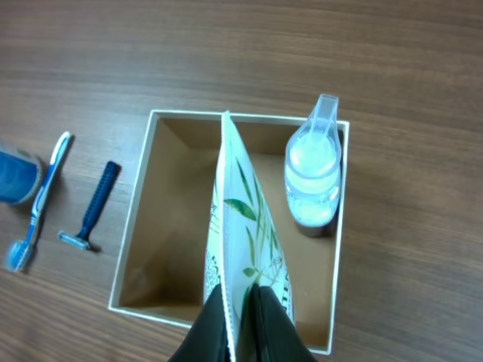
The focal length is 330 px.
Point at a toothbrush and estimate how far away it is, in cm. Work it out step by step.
Position in the image: (22, 247)
Edges: (11, 271), (73, 136)
Span in pixels = sqrt((73 - 11)^2 + (271 - 136)^2) = 149 px
Physical span ≈ 18.9 cm
Depth = focal length * physical span / span in pixels = 330 * 18.9 / 149 = 41.9 cm
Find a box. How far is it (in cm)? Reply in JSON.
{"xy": [156, 295], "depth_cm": 34.4}
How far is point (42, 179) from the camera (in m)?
0.436
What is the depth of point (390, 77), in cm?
38.5
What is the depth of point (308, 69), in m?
0.407
